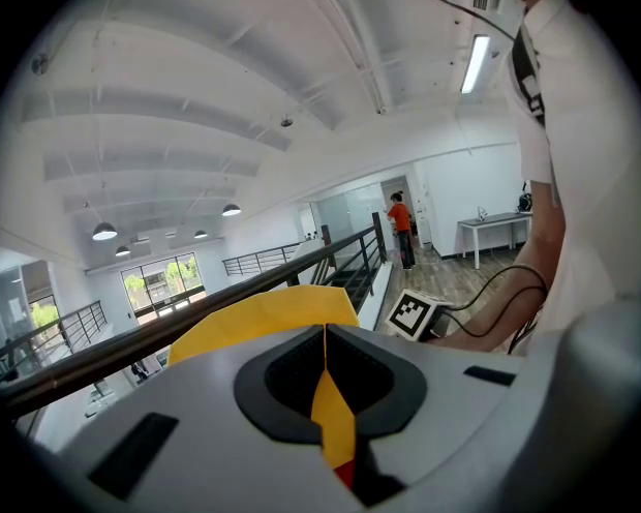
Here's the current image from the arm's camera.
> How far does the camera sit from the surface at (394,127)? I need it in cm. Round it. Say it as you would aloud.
two hundred seventy-four centimetres
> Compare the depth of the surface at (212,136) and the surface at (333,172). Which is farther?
the surface at (333,172)
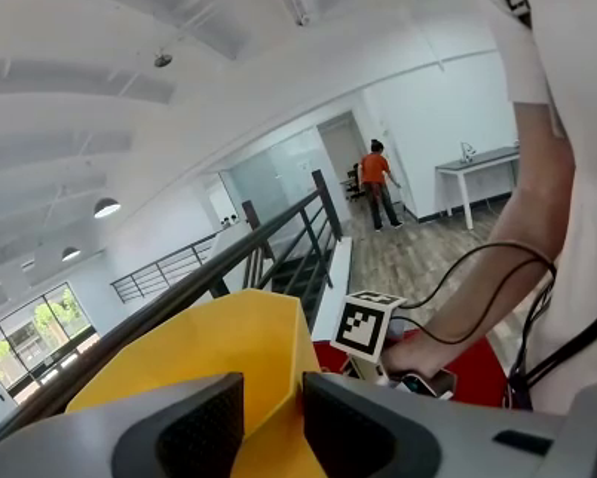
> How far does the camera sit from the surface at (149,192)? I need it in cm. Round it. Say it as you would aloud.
four hundred fifteen centimetres
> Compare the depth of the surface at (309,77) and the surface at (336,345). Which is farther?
the surface at (309,77)
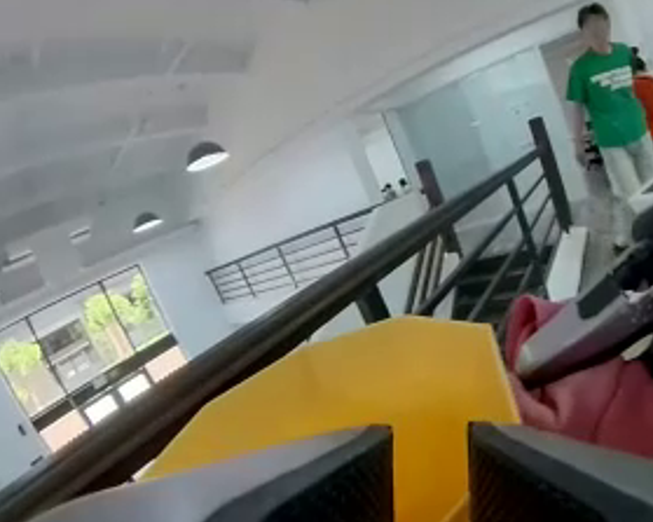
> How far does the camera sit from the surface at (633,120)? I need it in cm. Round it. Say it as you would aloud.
one hundred fifty-five centimetres
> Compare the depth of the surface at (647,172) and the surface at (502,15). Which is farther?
the surface at (502,15)
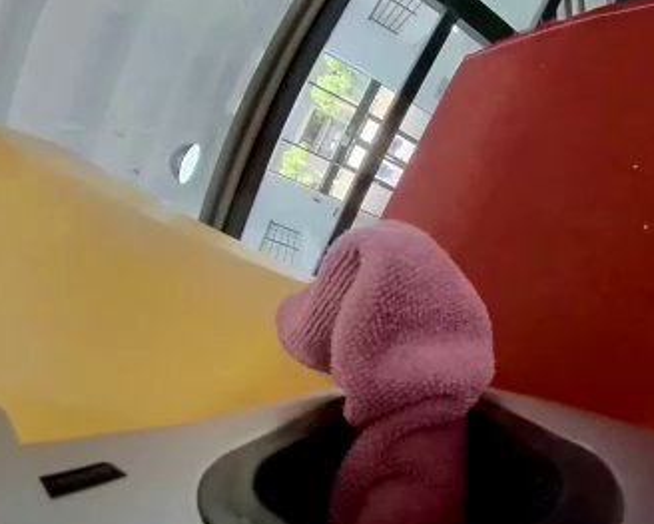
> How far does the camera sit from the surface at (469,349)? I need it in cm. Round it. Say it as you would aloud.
eight centimetres
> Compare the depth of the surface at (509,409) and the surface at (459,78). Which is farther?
the surface at (459,78)
